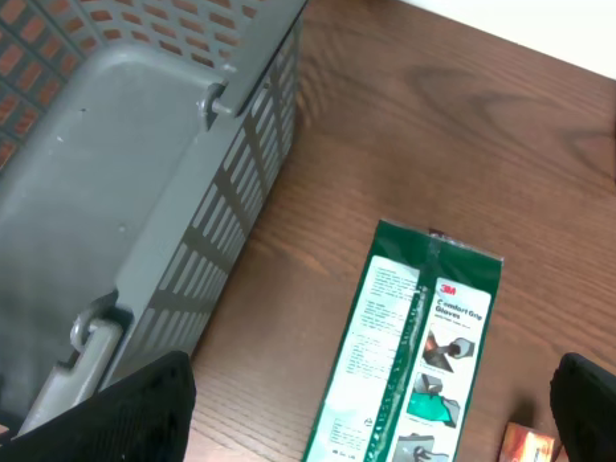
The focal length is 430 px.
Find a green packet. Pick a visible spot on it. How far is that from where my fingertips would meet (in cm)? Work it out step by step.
Where the fingertips would meet: pixel (365, 376), depth ≈ 9.5 cm
Green packet: pixel (395, 407), depth ≈ 40.3 cm
Ahead = object depth − fingertip depth = 40.3 − 9.5 = 30.8 cm
Right of the fingertips ≈ 2.5 cm
Down from the fingertips ≈ 13.8 cm
Total distance = √(ahead² + right² + down²) = √(30.8² + 2.5² + 13.8²) = 33.8 cm
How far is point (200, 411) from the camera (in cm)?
39.8
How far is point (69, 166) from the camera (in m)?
0.423
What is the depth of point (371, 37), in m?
0.518
